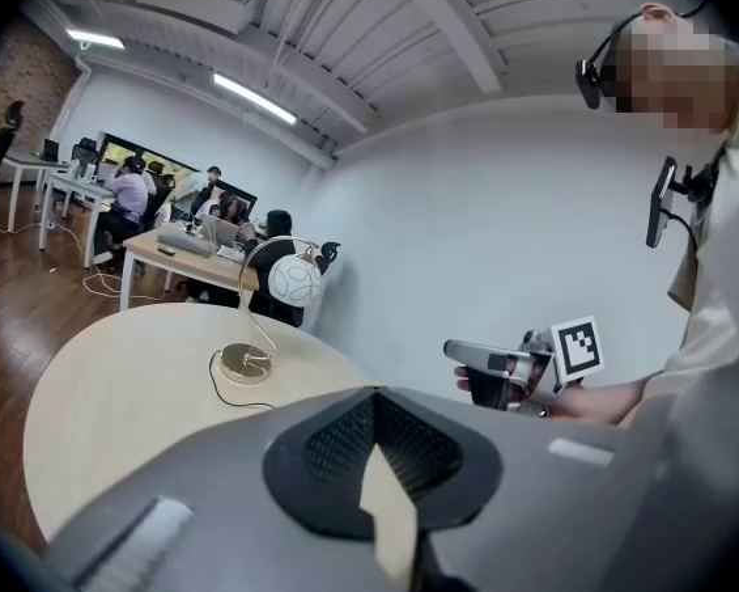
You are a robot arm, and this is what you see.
Please determine how far apart the point at [279, 149] and the lamp at [293, 279] are. Roughly is fine. Don't use digits.

three hundred ninety-eight centimetres

Give the depth of the lamp at [293, 279] relative to the camera. Roughly is fine. Don't use digits.

forty-three centimetres

Which is more close to camera, the point at [455, 122] or the point at [362, 177]?

the point at [455, 122]

What's the depth to the point at [347, 322]? Roughly is fine. Don't use digits.

one hundred fifty-four centimetres

Looking at this photo, what's the depth of the point at [280, 185]? Roughly is fine. Don't use digits.

three hundred twenty-seven centimetres

If I'm looking through this camera, how far away is the point at [213, 143]? Roughly is fine. Don't use digits.

two hundred thirty-four centimetres

Looking at this photo, what's the depth of the point at [279, 149]? Roughly is fine. Don't use digits.

two hundred ninety-seven centimetres

